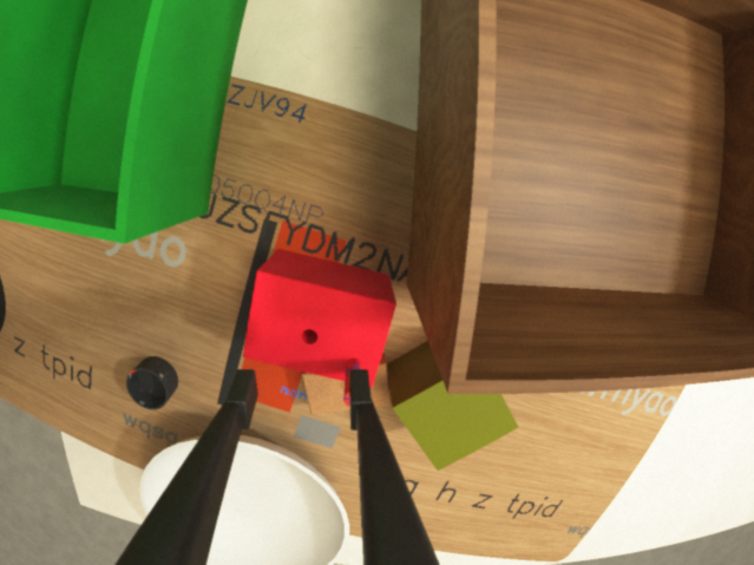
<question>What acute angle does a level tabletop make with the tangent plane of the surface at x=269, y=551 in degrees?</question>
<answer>46 degrees</answer>
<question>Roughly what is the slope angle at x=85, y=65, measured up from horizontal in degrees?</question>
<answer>0 degrees</answer>
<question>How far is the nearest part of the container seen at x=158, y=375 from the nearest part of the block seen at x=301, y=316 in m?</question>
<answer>0.08 metres</answer>
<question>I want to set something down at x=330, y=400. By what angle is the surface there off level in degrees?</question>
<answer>0 degrees</answer>
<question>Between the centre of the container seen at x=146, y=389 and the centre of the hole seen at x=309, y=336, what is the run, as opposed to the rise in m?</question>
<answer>0.13 metres</answer>
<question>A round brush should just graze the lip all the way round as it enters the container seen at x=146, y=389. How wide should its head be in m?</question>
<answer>0.03 metres</answer>
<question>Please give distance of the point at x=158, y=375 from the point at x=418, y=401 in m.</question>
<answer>0.16 metres</answer>
